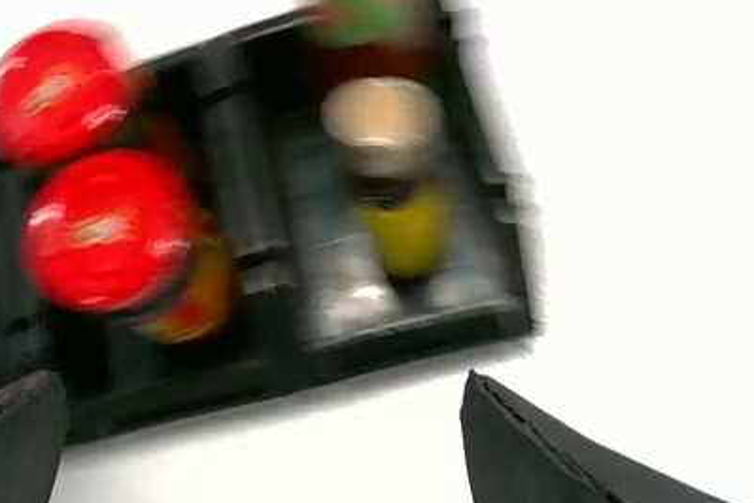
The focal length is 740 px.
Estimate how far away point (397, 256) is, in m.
0.36
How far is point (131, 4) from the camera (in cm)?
49.1
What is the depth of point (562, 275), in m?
0.39
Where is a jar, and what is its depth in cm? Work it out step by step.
Pixel: (123, 242)
Edge pixels: (112, 314), (166, 165)
Apparent size = sqrt((166 - 112)^2 + (314 - 165)^2) = 158 px
Physical size: about 6.6 cm
Depth = focal length * physical size / apparent size = 740 * 6.6 / 158 = 30.9 cm
